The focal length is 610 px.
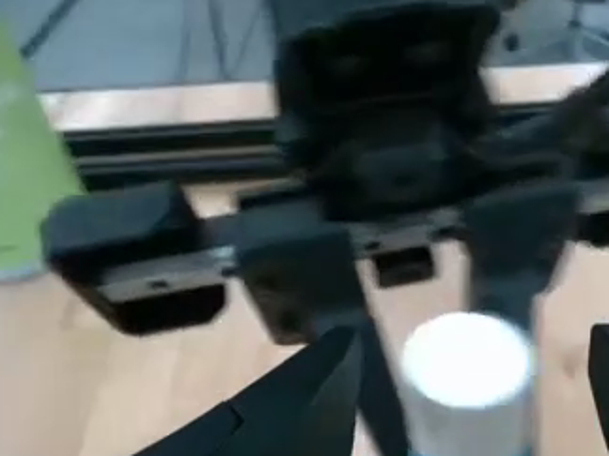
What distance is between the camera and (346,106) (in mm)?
151

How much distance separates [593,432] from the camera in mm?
321

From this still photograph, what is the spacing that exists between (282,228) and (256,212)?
0.012 m

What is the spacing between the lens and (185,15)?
2766 mm

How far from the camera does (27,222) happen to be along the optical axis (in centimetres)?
46.7

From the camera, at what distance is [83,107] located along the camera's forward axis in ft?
2.107

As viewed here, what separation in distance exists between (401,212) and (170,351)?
287 mm

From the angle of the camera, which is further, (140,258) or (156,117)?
(156,117)

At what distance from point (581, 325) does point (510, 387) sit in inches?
12.72

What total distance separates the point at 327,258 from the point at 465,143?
0.048 m

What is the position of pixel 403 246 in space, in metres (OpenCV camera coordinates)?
(0.028, 0.005, 0.171)

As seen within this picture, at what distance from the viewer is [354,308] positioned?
0.475 feet

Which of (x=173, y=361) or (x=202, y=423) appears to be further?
(x=173, y=361)

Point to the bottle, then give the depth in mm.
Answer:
(468,411), 90 mm

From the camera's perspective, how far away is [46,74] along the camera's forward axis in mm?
2510

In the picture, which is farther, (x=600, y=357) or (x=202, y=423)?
(x=600, y=357)

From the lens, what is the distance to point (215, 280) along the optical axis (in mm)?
178

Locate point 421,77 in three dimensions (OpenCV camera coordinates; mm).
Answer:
(28, -36, 144)
